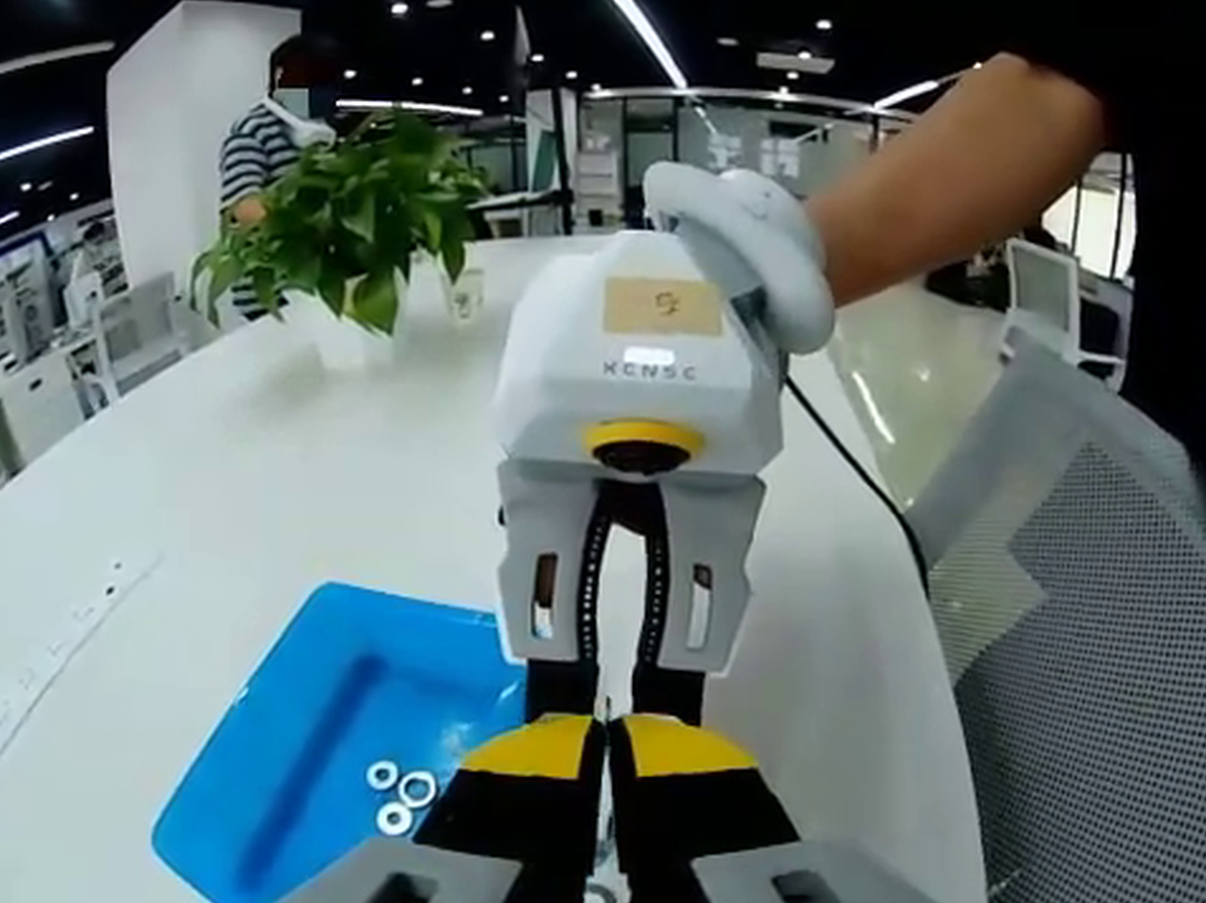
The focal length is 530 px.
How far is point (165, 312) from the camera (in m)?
1.79
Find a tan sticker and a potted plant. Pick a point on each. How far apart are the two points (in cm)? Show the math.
Tan sticker: pixel (638, 307), depth ≈ 10.9 cm
Potted plant: pixel (375, 201), depth ≈ 48.6 cm
Gap in the image plane ≈ 36.3 cm
Depth gap = 48.6 - 10.9 = 37.7 cm
Distance = √(gap in the image plane² + depth gap²) = √(36.3² + 37.7²) = 52.3 cm
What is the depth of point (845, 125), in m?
4.64
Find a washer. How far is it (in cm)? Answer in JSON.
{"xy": [420, 787], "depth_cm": 19.9}
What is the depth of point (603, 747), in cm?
10.5
